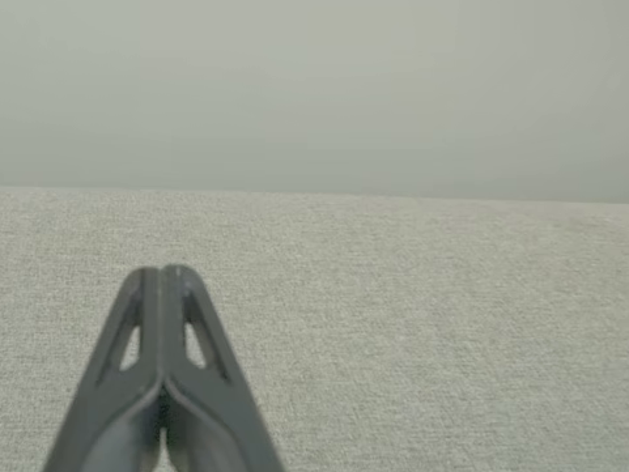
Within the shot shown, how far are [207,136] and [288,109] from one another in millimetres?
91

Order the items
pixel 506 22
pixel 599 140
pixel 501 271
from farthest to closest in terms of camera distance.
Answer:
pixel 599 140
pixel 506 22
pixel 501 271

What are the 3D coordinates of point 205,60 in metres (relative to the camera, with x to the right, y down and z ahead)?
(-0.110, -0.182, 0.654)

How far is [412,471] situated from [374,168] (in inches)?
20.01

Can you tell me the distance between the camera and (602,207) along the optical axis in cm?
59.1

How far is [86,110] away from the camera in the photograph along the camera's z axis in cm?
65.7

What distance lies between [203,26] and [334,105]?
0.163m

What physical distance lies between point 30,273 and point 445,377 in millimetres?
224

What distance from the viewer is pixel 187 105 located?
2.219 ft

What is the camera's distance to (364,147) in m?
0.739

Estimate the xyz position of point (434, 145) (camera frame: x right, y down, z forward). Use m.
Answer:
(0.125, -0.099, 0.755)

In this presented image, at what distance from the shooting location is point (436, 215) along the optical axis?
51.0 centimetres

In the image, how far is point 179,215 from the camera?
0.434 metres

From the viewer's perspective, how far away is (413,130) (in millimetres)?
739

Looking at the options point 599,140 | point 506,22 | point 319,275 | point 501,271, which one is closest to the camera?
point 319,275

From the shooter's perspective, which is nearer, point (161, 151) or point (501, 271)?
point (501, 271)

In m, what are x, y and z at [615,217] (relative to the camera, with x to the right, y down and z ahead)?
(0.225, -0.014, 0.566)

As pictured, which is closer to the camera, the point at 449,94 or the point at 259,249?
the point at 259,249

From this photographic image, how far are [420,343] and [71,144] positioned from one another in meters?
0.480

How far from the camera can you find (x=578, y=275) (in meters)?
0.448

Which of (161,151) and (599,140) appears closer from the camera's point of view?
(161,151)

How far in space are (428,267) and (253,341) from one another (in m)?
0.141

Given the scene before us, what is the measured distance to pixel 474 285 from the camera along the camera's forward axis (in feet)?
1.349
